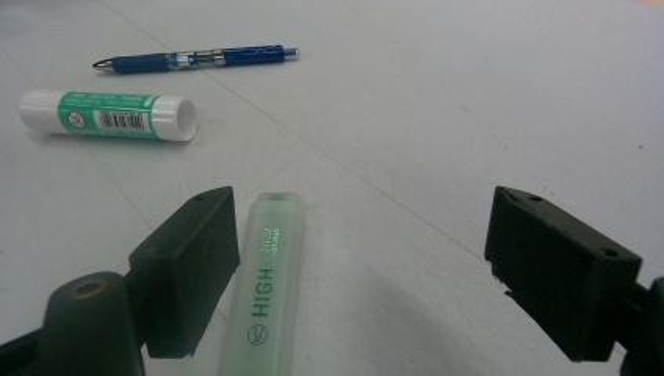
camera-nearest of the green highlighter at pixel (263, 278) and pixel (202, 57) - The green highlighter at pixel (263, 278)
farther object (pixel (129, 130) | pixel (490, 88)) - Pixel (490, 88)
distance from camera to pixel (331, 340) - 5 in
